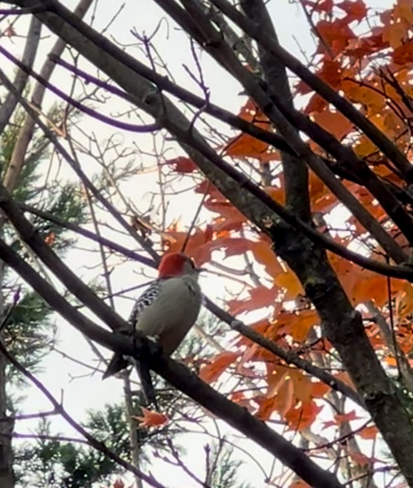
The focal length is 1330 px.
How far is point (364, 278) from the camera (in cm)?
152.3
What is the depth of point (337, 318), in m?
1.395
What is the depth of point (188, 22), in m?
1.242
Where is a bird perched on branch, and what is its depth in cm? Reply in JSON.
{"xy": [164, 312], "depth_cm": 204.1}
